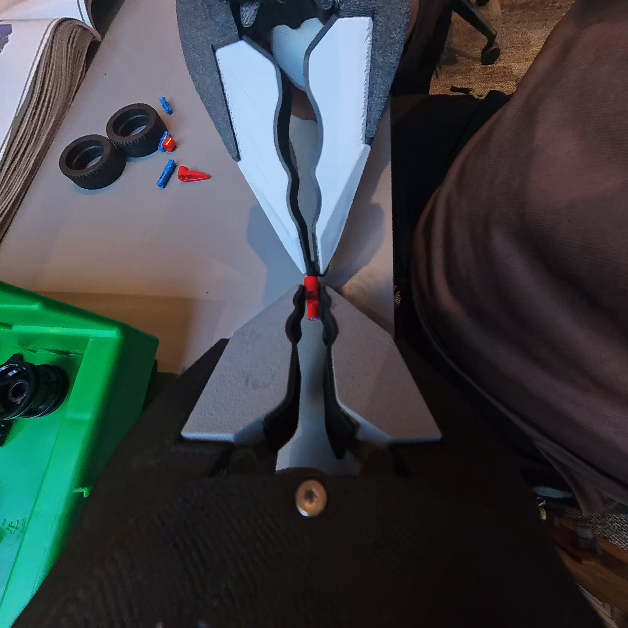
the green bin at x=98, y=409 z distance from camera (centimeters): 11
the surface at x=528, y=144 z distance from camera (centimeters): 15
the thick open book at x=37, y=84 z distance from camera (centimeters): 22
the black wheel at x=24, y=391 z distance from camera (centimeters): 15
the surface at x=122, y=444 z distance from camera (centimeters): 6
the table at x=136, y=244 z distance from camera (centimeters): 19
